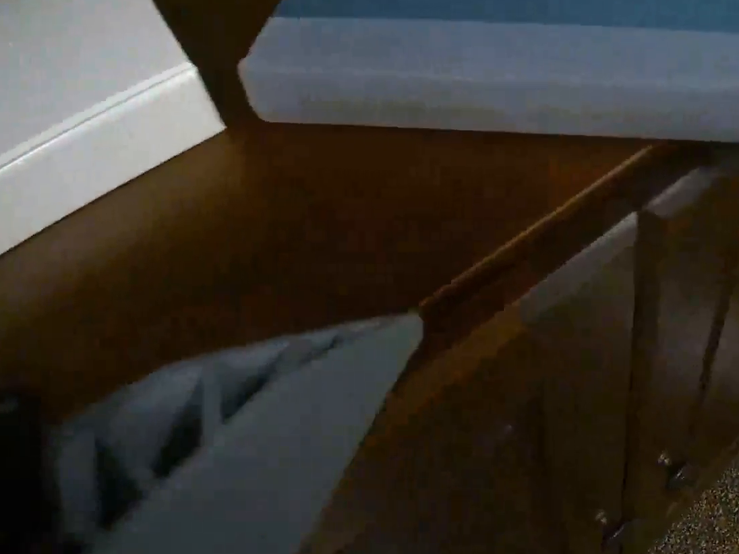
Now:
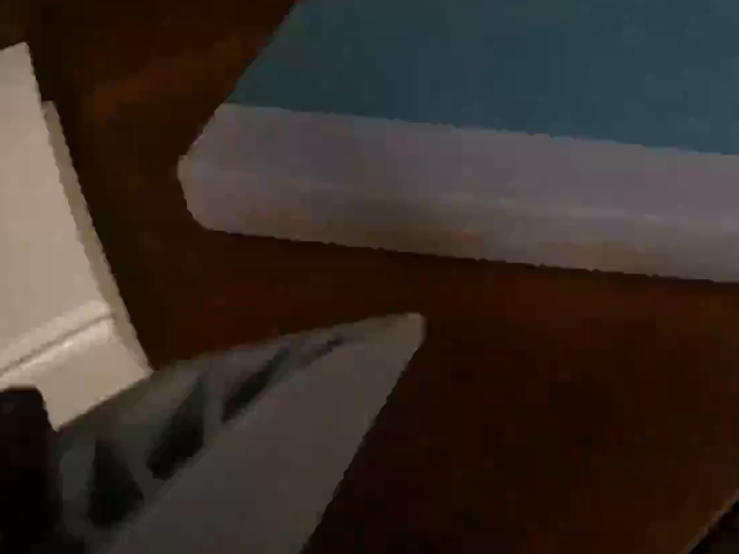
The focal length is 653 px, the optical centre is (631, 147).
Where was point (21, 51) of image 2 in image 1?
out of view
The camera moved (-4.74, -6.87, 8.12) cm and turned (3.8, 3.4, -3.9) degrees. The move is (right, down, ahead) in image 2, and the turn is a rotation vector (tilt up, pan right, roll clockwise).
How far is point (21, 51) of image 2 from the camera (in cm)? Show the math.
In image 1: out of view, so can't triangulate
Depth by eye ≈ 21.6 cm
